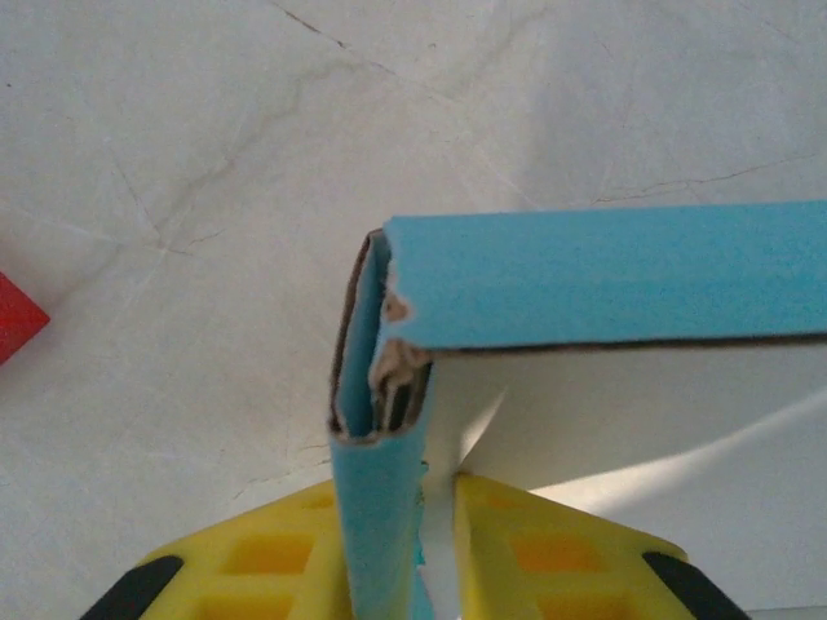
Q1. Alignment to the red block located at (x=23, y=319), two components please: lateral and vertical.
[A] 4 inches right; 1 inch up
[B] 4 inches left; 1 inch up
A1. [B] 4 inches left; 1 inch up

